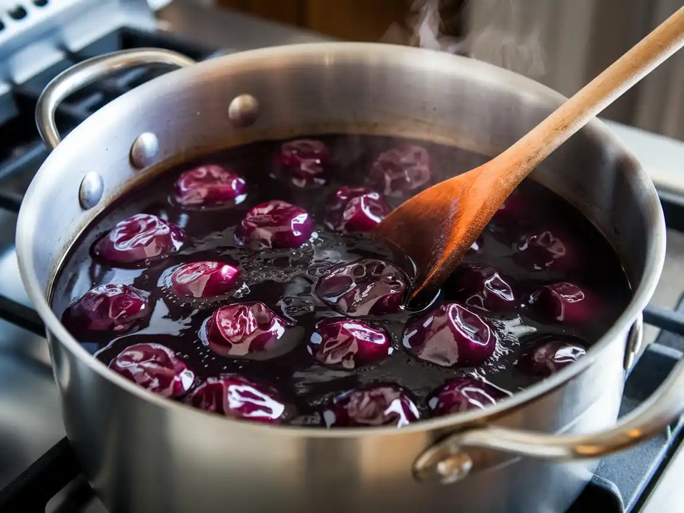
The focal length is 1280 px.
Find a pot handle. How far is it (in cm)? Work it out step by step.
Pixel: (90, 76)
Endpoints: (35, 112), (175, 52)
Size in the image = √((175 − 35)² + (112 − 52)²) = 152 px
True size ≈ 7.7 cm
Depth = focal length × true size / size in the image = 1280 × 7.7 / 152 = 64.8 cm
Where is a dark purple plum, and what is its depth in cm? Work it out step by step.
Pixel: (238, 399)
Endpoints: (192, 391), (285, 407)
Size in the image = √((285 − 192)² + (407 − 391)²) = 94 px
True size ≈ 4.0 cm
Depth = focal length × true size / size in the image = 1280 × 4.0 / 94 = 54.5 cm
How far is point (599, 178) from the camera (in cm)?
65.7
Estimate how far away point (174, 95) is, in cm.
70.5
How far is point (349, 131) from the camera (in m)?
0.756
